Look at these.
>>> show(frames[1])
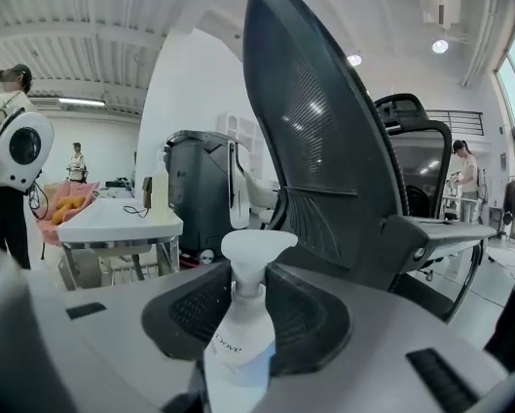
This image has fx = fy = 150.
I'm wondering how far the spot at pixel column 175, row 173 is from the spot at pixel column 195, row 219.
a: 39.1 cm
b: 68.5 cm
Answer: a
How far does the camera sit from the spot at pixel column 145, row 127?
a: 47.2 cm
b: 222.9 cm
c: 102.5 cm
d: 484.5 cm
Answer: c
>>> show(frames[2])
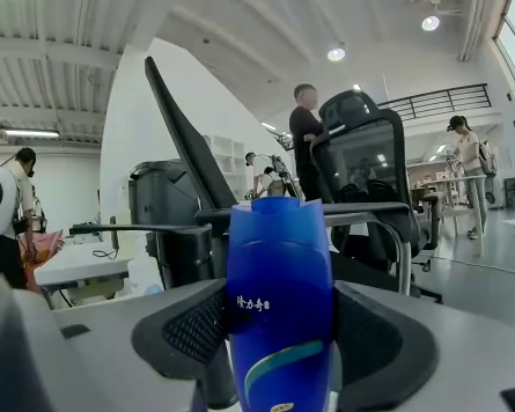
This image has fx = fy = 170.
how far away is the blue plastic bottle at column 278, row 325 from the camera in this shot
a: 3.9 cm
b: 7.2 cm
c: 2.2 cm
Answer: b
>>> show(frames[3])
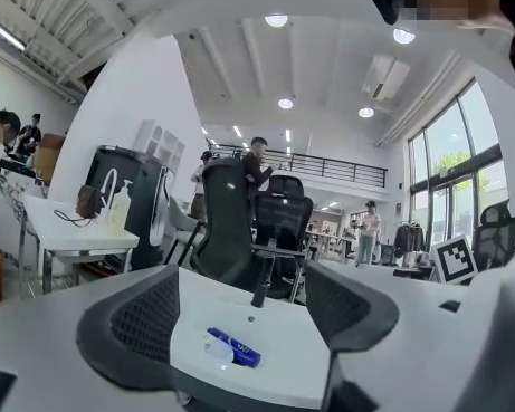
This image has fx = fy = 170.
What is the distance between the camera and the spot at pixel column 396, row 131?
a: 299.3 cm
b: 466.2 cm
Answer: b
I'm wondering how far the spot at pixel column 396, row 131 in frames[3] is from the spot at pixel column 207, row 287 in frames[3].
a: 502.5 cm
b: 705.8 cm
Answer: b
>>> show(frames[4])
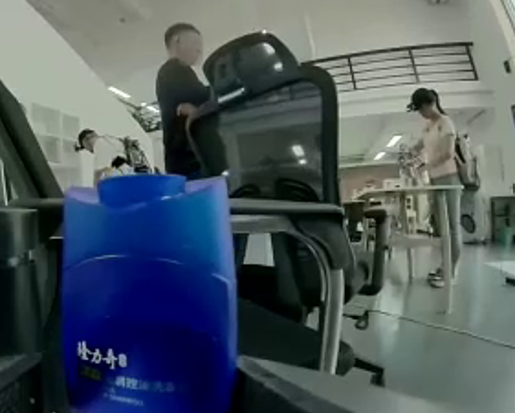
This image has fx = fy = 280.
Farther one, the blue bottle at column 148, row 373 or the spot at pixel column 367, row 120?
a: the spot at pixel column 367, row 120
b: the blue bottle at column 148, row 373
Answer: a
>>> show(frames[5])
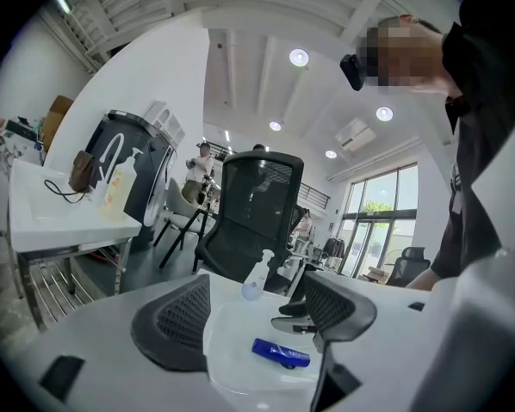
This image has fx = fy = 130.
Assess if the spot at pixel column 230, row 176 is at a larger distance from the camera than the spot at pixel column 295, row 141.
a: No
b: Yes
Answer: a
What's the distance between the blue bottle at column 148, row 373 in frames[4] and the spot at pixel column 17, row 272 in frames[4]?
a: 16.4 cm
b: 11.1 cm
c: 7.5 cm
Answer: c
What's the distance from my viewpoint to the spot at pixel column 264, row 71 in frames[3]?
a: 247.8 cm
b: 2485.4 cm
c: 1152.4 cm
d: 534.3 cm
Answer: d
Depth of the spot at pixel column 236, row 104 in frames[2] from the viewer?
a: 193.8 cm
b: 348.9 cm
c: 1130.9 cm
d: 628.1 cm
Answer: b
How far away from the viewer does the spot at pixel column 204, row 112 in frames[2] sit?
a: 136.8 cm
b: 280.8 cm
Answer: b
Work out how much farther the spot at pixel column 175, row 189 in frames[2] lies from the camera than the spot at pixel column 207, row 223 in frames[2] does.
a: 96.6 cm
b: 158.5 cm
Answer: a
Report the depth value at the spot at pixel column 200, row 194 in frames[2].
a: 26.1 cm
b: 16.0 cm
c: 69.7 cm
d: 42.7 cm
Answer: a
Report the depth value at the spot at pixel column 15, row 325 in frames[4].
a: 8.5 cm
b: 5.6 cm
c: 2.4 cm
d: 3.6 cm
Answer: a
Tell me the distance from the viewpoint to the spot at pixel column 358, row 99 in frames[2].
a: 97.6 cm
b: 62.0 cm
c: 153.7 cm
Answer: b
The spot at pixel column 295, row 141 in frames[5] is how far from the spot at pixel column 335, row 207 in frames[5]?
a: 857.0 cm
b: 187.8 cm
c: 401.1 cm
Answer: c
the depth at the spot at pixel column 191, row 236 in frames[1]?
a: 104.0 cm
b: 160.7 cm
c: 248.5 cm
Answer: a
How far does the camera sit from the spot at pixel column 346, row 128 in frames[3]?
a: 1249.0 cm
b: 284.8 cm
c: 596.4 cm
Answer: c
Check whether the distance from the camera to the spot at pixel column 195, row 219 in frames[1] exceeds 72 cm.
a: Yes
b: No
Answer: a
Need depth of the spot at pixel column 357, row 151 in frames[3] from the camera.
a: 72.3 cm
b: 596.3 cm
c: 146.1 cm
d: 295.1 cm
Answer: b
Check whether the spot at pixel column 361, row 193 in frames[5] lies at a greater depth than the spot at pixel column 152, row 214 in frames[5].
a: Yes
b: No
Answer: a
